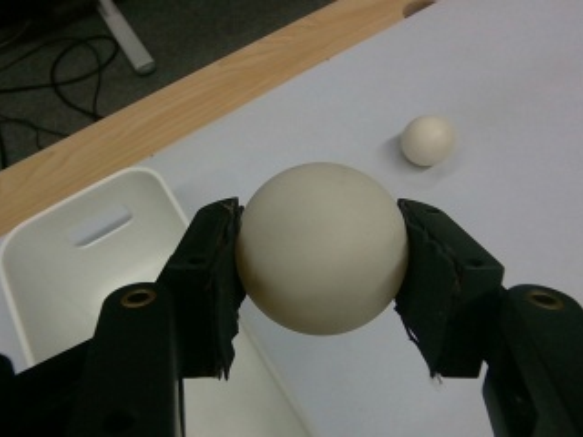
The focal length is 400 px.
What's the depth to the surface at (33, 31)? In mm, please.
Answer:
about 1503 mm
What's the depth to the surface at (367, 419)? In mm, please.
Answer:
about 243 mm
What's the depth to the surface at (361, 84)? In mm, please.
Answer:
about 383 mm
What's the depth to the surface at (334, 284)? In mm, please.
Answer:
about 82 mm
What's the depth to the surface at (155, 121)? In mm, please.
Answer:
about 406 mm
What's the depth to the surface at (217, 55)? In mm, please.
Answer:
about 1373 mm
